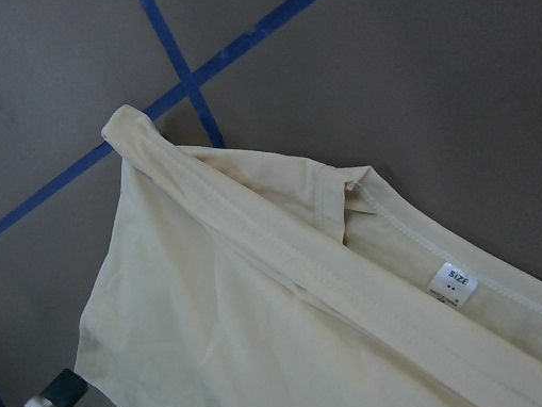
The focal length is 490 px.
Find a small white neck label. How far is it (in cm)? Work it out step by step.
Position in the image: (453, 286)
Endpoints: (442, 302), (462, 270)
Size in the image = √((462 − 442)² + (302 − 270)²) = 38 px
Actual size ≈ 2.2 cm
Distance from the camera = focal length × actual size ÷ size in the image = 490 × 2.2 ÷ 38 = 28.4 cm
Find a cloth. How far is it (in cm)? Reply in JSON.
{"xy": [265, 328], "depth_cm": 32.6}
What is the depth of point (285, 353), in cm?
32.2
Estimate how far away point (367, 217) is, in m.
0.281
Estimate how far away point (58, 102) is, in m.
0.383
